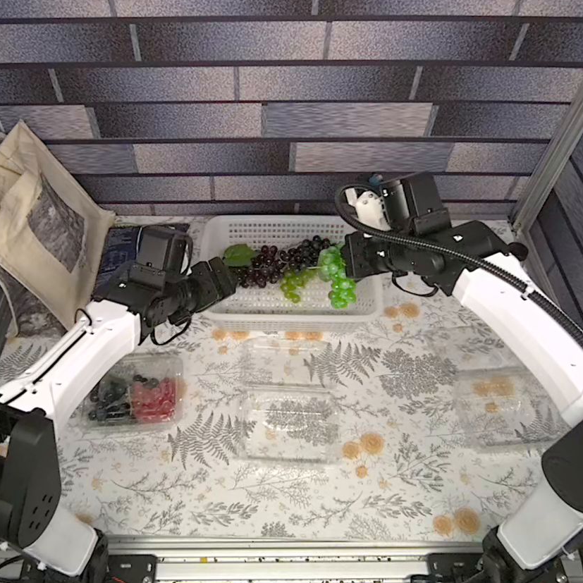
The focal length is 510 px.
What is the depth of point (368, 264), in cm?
73.7
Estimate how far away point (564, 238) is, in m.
1.12
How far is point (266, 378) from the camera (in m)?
0.97
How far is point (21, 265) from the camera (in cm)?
92.7
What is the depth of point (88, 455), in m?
0.88
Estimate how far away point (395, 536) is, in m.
0.80
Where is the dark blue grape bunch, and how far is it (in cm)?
(111, 397), 87.9 cm
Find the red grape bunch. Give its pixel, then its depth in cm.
(156, 403), 86.7 cm
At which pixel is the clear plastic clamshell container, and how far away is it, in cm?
(139, 390), 88.8 cm
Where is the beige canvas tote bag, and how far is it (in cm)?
(33, 232), 94.6 cm
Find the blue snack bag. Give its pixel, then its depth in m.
(120, 246), 1.120 m
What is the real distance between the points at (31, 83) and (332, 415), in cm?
85.7
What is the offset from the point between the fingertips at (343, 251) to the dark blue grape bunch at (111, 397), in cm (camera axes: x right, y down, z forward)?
-39.3, 25.1, 4.2
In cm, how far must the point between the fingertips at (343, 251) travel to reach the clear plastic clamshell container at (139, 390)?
42.4
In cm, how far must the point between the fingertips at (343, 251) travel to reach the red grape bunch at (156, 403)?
40.6
